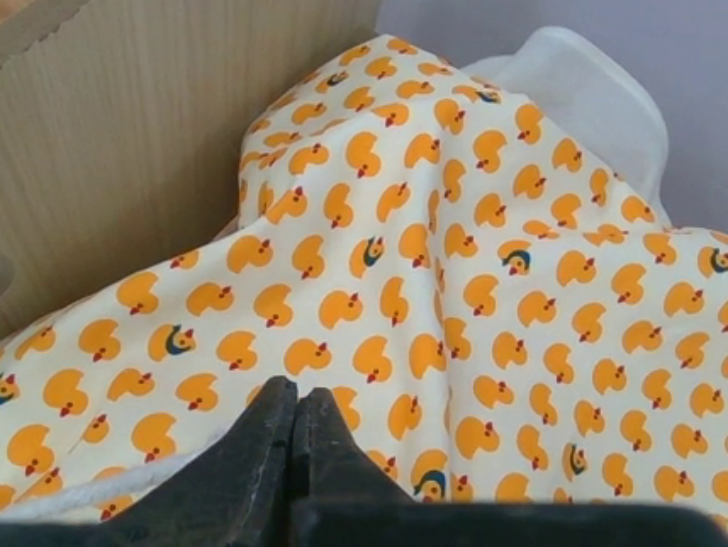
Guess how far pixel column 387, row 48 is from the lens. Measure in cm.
The depth is 35.2 cm.
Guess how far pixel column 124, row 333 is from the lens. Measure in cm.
The depth is 25.2 cm.
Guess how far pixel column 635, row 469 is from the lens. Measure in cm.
The depth is 29.0 cm.
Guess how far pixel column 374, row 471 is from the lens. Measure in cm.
The depth is 9.5 cm.
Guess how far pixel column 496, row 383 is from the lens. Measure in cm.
The depth is 27.1 cm.
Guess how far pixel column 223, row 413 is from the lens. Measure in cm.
The depth is 24.0 cm.
